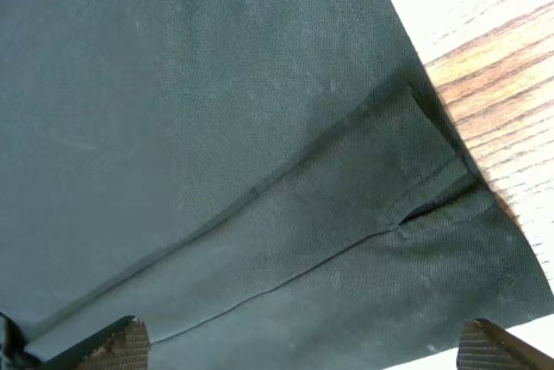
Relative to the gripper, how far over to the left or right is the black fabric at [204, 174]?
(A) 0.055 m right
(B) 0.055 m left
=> B
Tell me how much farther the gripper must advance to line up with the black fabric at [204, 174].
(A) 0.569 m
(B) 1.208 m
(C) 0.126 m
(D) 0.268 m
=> C
